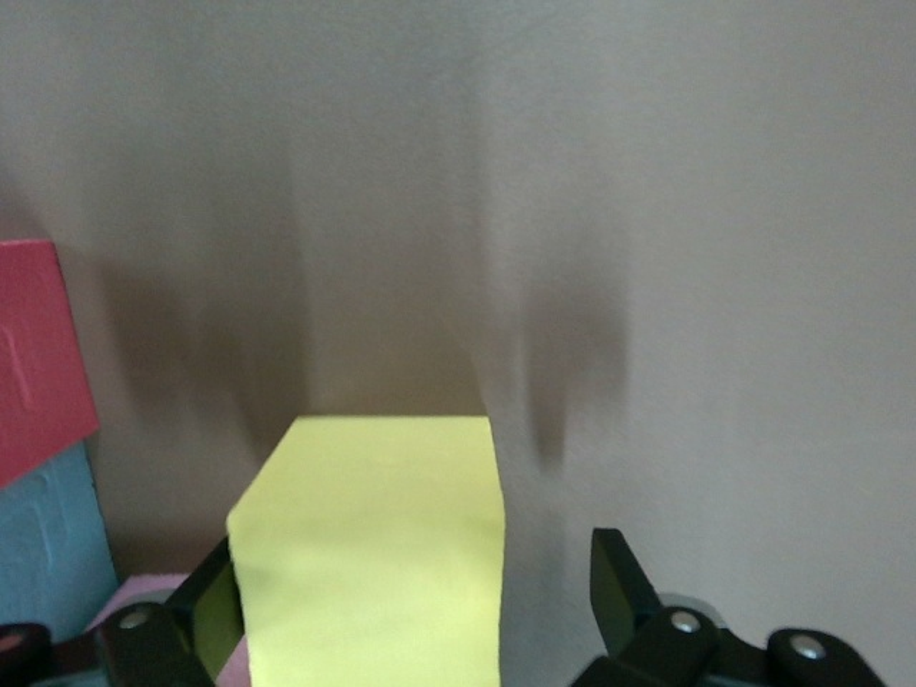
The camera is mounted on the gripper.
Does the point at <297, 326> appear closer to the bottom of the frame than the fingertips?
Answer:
no
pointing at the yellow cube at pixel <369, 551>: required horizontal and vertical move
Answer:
10 millimetres to the left and 22 millimetres up
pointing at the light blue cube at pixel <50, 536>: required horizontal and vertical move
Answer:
111 millimetres to the left and 7 millimetres up
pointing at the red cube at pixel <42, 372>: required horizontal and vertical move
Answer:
109 millimetres to the left and 56 millimetres up
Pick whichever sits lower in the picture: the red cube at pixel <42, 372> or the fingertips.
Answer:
the fingertips
